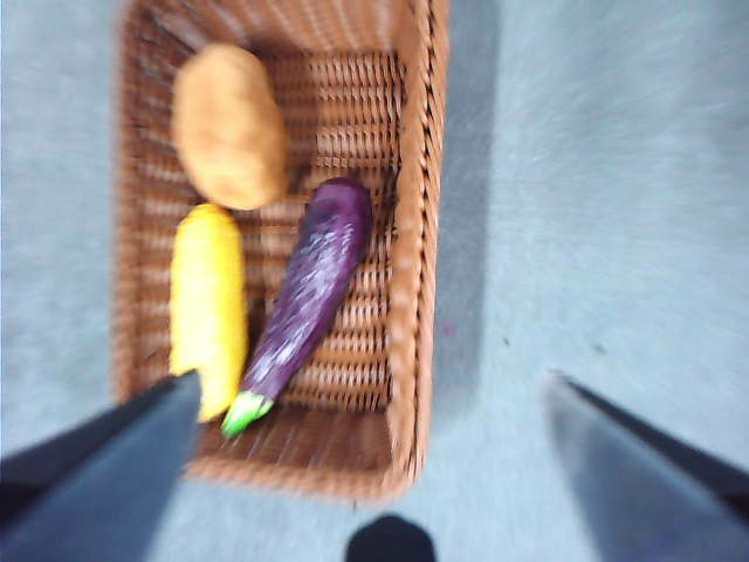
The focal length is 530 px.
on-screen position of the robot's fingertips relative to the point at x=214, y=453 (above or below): above
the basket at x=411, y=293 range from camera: 10.7 inches
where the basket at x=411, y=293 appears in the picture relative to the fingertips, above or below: above
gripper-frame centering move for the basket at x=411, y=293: right: 0.6 inches, down: 1.3 inches
